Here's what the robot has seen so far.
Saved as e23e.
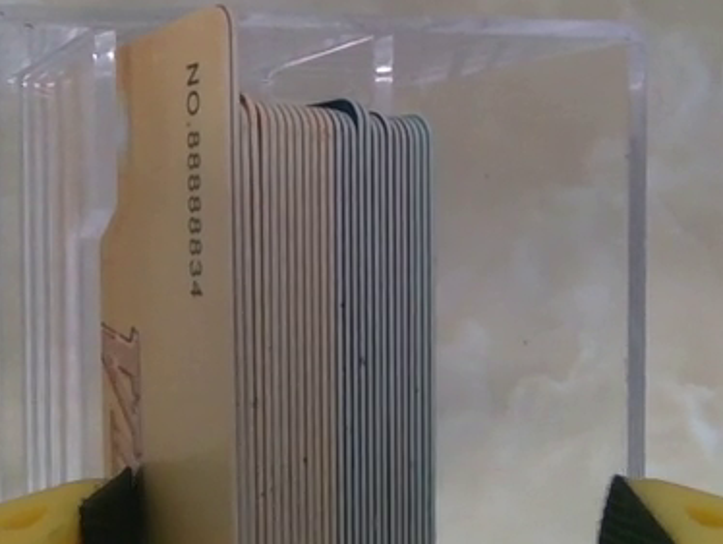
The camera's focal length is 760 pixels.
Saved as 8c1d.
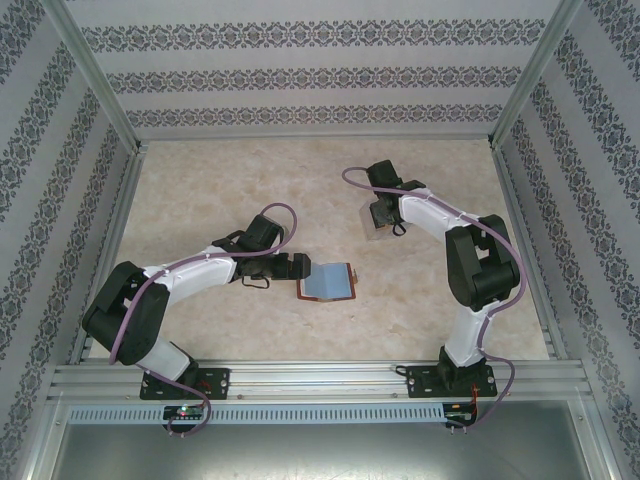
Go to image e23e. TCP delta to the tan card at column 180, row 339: 2.2 centimeters left, 2.2 centimeters up, 0.6 centimeters forward
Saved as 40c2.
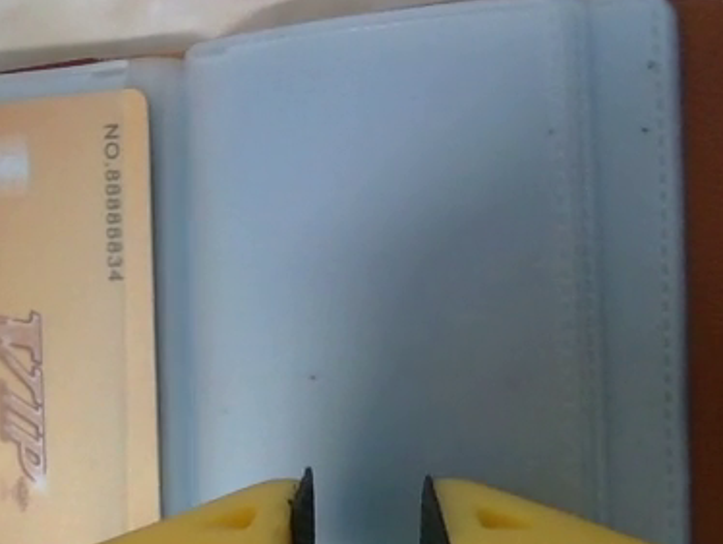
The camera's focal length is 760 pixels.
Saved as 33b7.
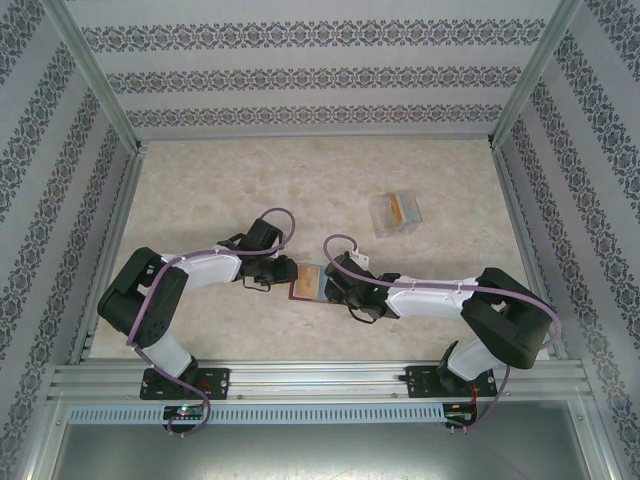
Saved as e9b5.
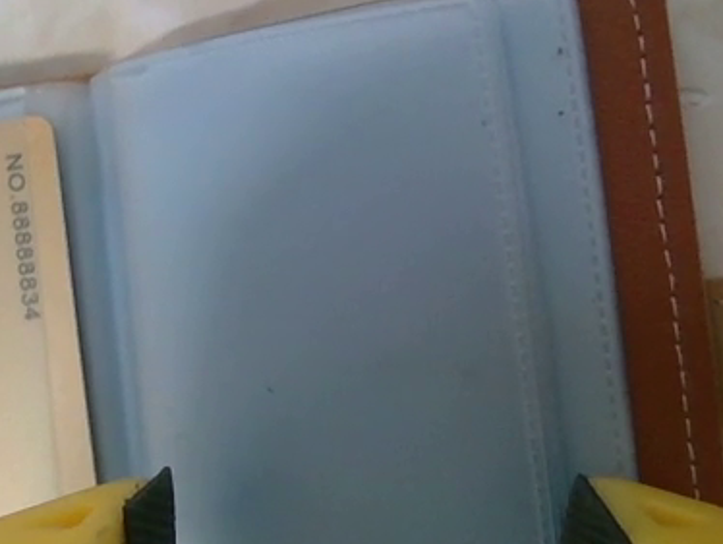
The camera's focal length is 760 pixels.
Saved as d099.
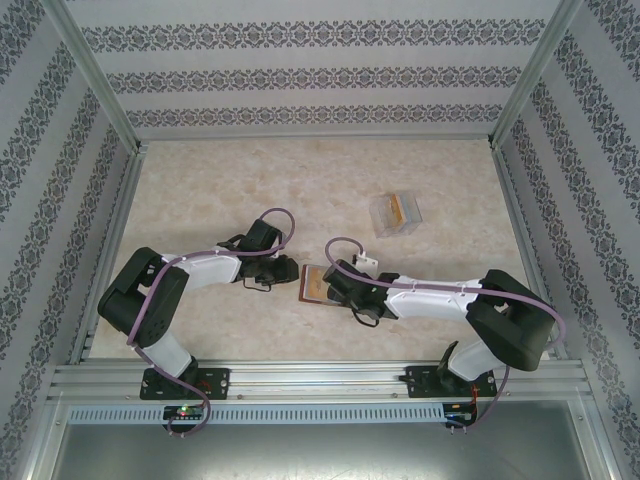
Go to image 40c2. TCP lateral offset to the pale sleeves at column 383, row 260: 0.2 centimeters right
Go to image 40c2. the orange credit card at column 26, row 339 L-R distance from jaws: 5.6 centimeters left
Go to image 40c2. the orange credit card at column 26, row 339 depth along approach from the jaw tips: 3.5 centimeters
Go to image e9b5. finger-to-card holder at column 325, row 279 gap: 3.0 centimeters
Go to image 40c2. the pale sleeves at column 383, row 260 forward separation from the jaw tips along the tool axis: 2.0 centimeters
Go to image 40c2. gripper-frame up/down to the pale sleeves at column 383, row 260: 2.5 centimeters up
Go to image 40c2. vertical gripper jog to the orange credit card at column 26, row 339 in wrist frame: 0.2 centimeters up
